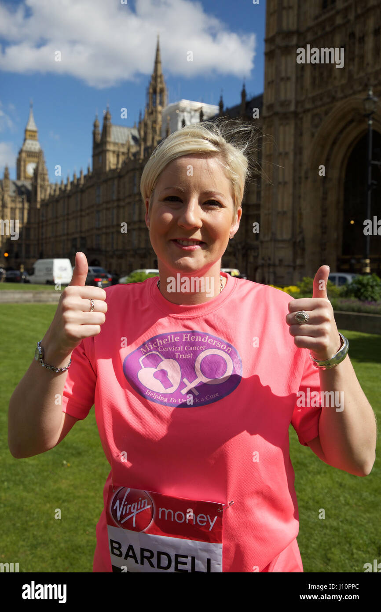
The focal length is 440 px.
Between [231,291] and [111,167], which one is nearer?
[231,291]

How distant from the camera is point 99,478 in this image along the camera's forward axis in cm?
396

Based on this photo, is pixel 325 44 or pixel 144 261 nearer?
pixel 325 44

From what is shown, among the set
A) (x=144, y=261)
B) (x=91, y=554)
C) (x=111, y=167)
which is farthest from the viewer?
(x=111, y=167)

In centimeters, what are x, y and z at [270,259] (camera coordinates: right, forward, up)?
(520, 2822, 304)

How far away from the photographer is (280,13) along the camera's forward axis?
27.5 m

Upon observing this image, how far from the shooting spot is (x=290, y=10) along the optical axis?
1078 inches

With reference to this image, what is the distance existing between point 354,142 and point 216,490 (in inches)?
1122

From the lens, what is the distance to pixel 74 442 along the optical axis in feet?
15.6

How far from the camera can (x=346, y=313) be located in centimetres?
1260

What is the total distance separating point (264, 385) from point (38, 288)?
26925 millimetres

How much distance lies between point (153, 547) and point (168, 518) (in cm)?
11

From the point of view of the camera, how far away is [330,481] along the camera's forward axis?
3912 mm

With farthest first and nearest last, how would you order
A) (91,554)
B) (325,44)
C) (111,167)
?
(111,167) → (325,44) → (91,554)

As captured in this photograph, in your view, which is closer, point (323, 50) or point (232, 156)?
point (232, 156)

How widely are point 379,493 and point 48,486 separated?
9.26 ft

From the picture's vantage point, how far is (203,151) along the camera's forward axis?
1482mm

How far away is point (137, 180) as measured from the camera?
54.9 m

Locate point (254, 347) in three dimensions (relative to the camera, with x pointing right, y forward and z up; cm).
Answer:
(21, 146, -14)

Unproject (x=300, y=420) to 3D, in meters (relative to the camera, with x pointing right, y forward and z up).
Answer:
(0.38, 1.49, -0.39)

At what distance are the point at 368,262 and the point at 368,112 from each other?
18.6ft

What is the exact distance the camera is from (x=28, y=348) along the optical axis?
30.2ft

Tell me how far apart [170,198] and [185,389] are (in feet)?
2.13
